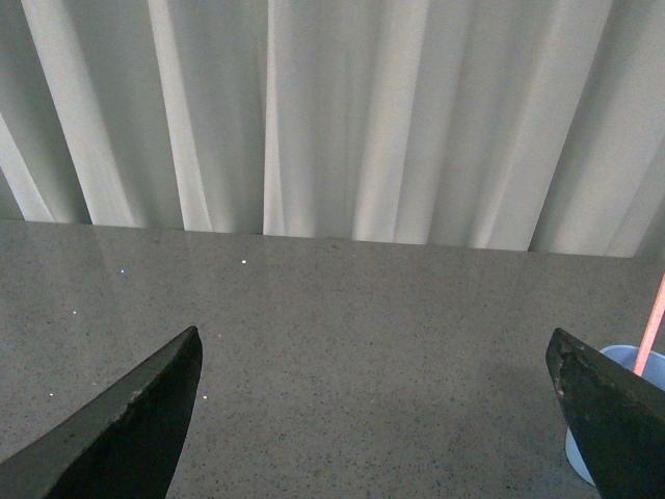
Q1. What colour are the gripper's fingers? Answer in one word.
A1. Black

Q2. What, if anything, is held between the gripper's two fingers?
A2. Nothing is held between the gripper's fingers.

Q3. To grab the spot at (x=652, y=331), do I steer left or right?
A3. right

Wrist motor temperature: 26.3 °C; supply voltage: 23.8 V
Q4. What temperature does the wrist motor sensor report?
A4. 26.3 °C

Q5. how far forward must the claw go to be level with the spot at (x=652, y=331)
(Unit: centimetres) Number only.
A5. 15.3

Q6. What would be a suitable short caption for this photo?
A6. Open gripper above a speckled tabletop

